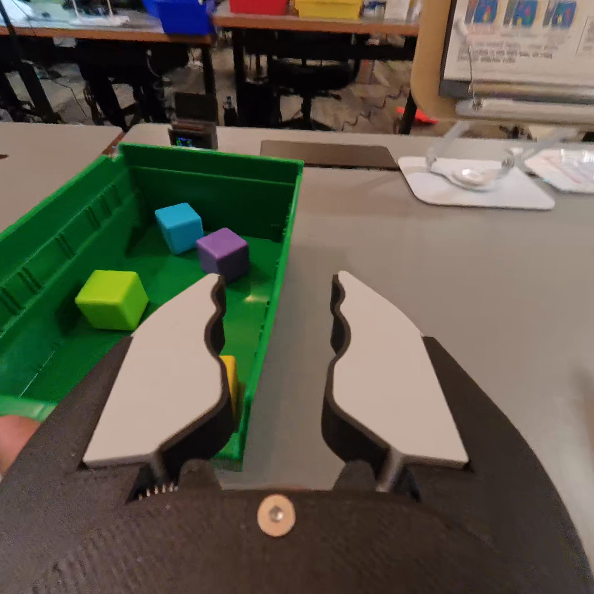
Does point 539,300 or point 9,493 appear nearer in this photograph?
point 9,493

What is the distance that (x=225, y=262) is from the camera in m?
0.32

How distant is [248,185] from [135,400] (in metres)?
0.33

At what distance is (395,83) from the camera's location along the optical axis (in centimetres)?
386.5

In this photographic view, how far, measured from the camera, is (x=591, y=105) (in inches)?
15.90

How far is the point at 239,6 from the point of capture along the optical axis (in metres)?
1.42

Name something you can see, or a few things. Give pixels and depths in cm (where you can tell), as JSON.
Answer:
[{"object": "green bin", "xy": [10, 252], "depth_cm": 22.7}, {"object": "cyan cube", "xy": [178, 227], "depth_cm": 35.0}, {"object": "yellow cube", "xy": [230, 377]}, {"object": "lime cube", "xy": [111, 303], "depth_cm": 26.2}, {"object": "grey table", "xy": [473, 293], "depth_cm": 37.3}, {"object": "purple cube", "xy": [223, 252], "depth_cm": 31.9}]

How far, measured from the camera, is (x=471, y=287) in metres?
0.38

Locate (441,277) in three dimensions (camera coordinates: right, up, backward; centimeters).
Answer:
(17.3, 2.4, -38.8)

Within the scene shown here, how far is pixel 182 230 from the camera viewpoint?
0.35m

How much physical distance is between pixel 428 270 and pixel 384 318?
0.33m

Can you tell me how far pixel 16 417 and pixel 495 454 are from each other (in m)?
0.18

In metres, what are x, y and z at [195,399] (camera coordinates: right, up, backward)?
(-0.024, -0.024, -0.072)

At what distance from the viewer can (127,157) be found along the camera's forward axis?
353 mm

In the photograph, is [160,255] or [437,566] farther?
[160,255]

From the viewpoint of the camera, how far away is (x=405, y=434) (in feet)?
0.22

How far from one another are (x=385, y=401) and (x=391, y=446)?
1.1cm
